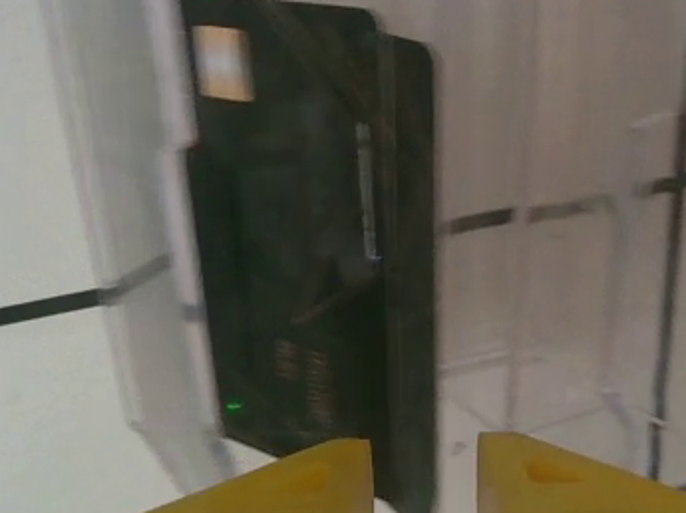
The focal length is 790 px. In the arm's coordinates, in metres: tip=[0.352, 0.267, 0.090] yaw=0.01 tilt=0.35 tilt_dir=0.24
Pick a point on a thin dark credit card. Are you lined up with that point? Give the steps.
Thin dark credit card: pixel (299, 259)
Spot straight below the gripper: (357, 345)
Error right in the picture ≈ -0.007 m
Error up in the picture ≈ 0.012 m
Picture right, in the arm's axes = (cos(yaw), sin(yaw)) = (cos(0.01), sin(0.01)) = (1.000, 0.010)
Picture up, in the arm's axes = (-sin(yaw), cos(yaw)) = (-0.010, 1.000)
Move = error right · picture right + error up · picture up = -0.007 · (1.000, 0.010) + 0.012 · (-0.010, 1.000) = (-0.007, 0.012) m
Goal = tip + move = (0.352, 0.267) + (-0.007, 0.012) = (0.345, 0.279) m
Distance to move = √((-0.007)² + 0.012²) = 0.014 m
Lined up (within 0.02 m)? 0.014 < 0.02, so yes
